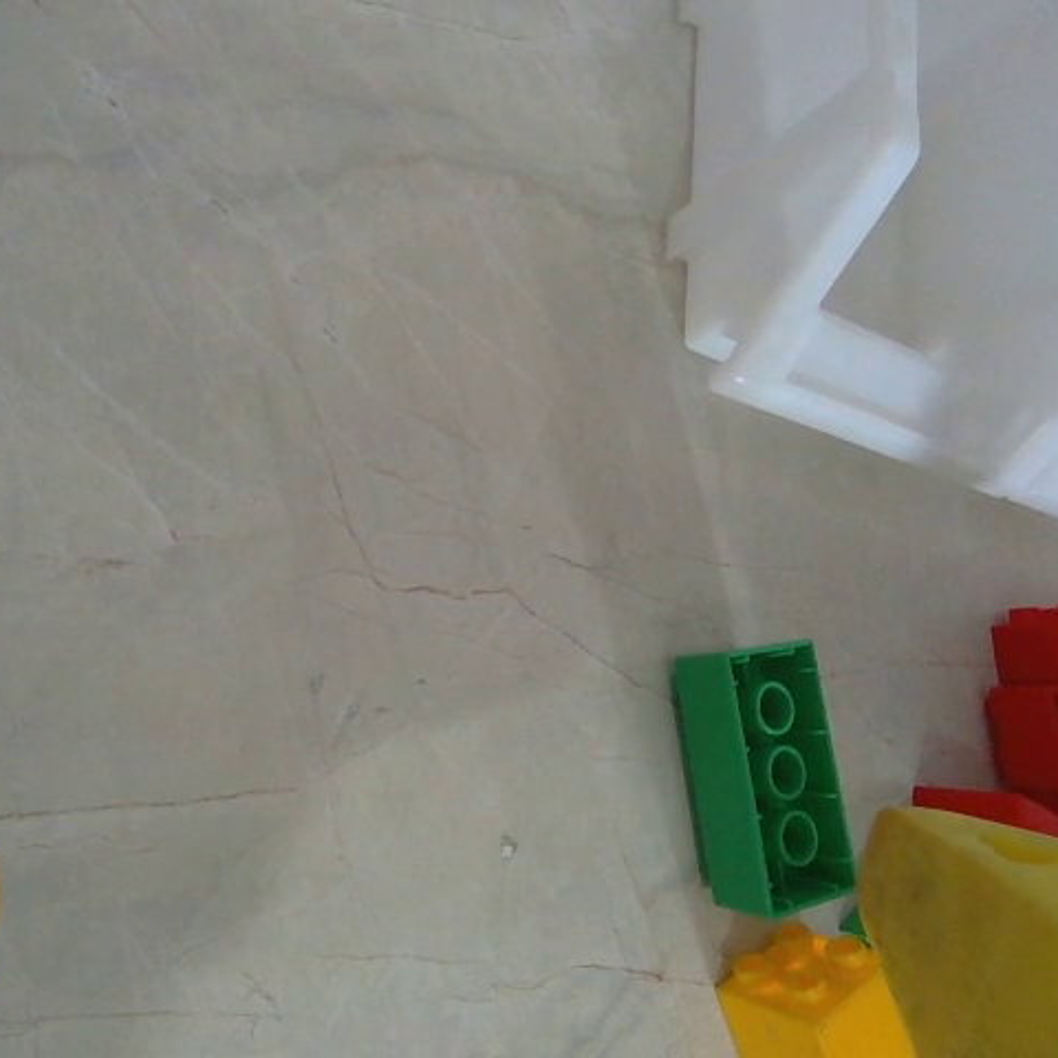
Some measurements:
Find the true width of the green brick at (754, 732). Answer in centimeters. 3.7cm.
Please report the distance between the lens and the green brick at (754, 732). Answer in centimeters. 21.6cm.
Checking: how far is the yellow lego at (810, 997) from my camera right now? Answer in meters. 0.202m.
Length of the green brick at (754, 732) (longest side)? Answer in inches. 2.5in.
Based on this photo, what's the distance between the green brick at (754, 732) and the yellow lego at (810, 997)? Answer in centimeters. 6.2cm.
